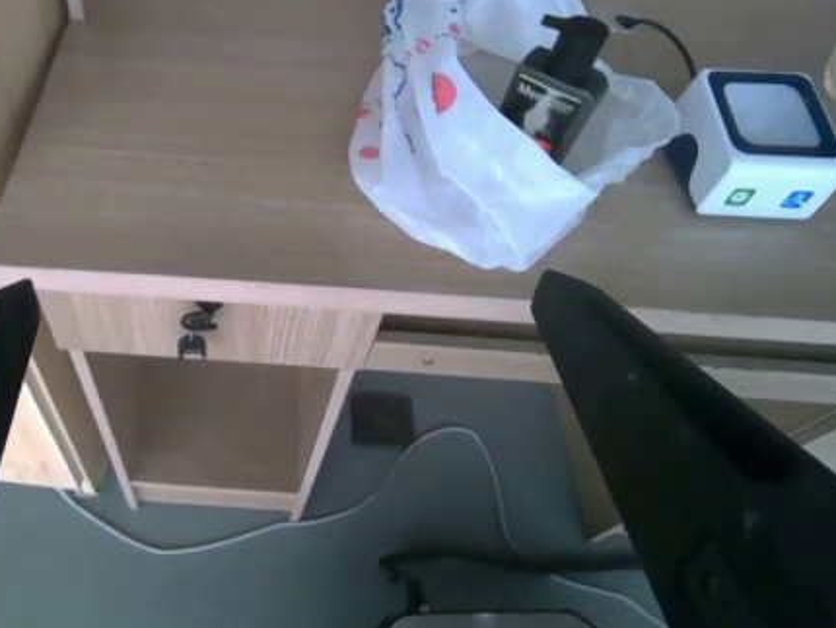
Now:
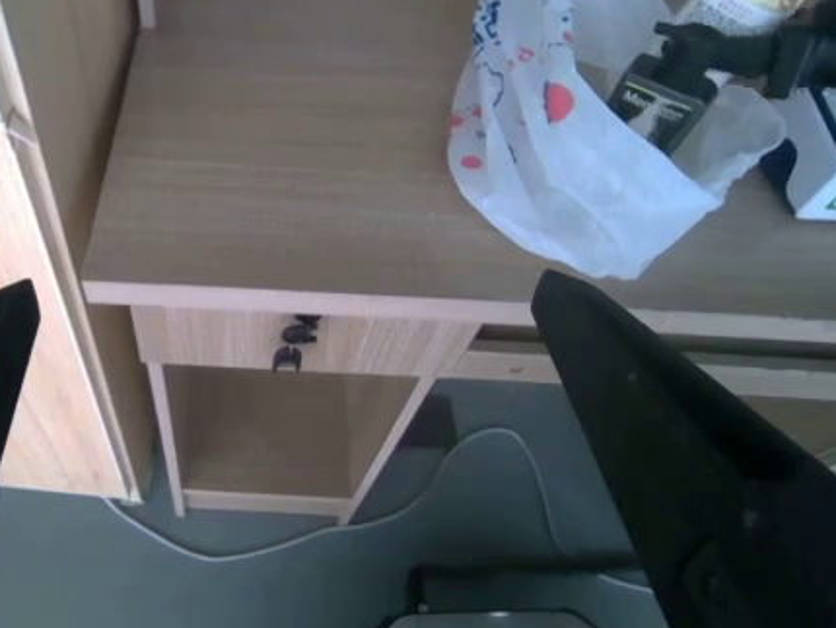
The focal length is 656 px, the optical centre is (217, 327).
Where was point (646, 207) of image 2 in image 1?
[526, 196]
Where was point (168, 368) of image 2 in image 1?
[90, 356]
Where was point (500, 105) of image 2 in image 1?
[401, 96]
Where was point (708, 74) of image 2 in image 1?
[597, 67]
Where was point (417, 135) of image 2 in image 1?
[330, 127]
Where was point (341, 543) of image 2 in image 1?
[297, 539]
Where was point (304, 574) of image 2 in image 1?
[253, 568]
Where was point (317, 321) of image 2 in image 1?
[218, 309]
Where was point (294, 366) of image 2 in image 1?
[200, 354]
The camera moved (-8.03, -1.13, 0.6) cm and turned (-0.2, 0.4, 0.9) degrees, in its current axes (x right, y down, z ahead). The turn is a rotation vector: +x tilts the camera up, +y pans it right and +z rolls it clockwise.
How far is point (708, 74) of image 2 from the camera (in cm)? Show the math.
Same point in image 1: (597, 67)
Lens distortion: too large to triangulate
Depth by eye ~ 45.2 cm
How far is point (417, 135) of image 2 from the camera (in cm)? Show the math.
Same point in image 1: (330, 127)
Lens distortion: small
Corrected for the turn = (330, 127) rotated by (0.2, -0.4, -0.9) degrees = (322, 123)
Disparity in x = 322 - 417 = -95 px
Pixels from centre = 322 - 217 = 105 px
Depth = (focal length * move right - pixels from centre * move ahead) / disparity = (656 * (-8.03) - 105 * 0.6) / (-95) = (-5267.68 - 63) / (-95) = -5330.68 / (-95) = 56.1 cm
